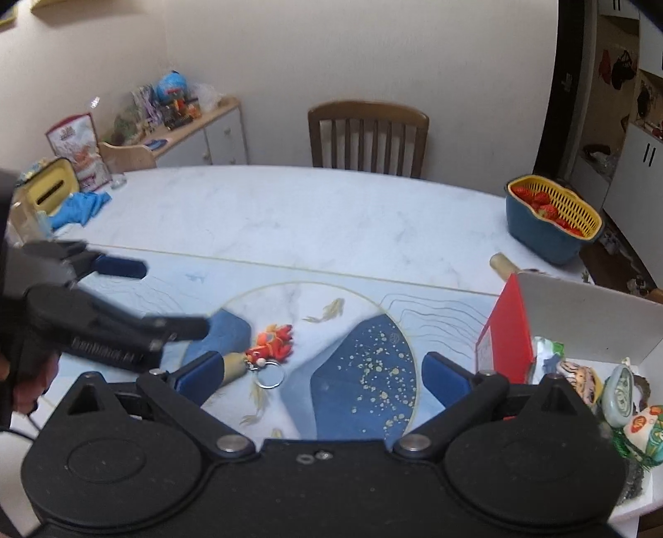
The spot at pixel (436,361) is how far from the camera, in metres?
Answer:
0.119 m
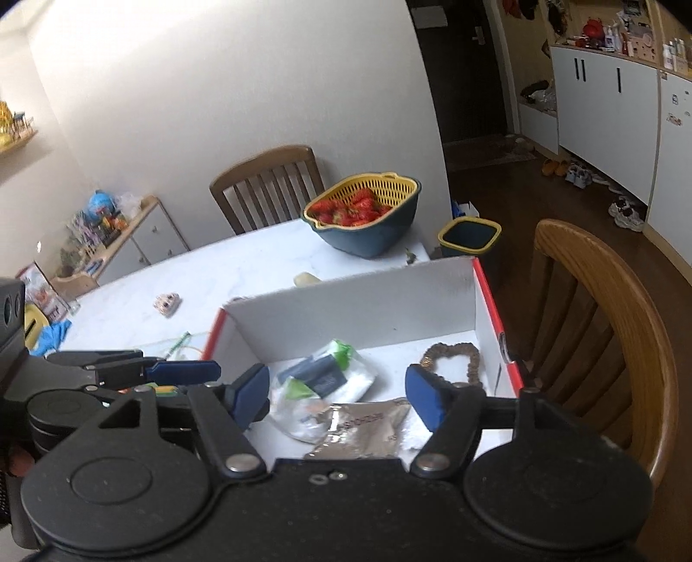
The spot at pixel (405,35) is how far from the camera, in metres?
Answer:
0.914 m
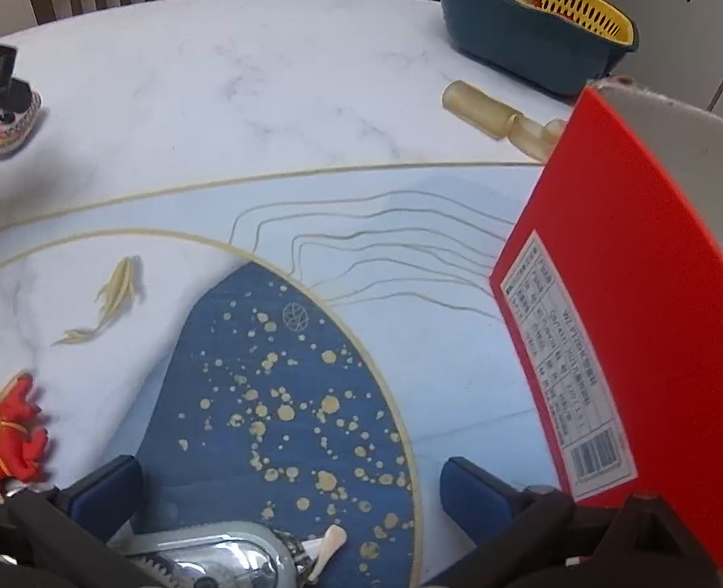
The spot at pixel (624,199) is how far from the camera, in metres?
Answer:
0.133 m
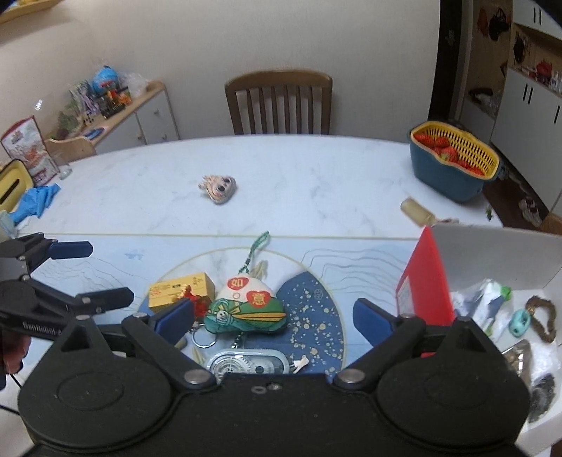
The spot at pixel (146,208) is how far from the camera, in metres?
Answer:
0.428 m
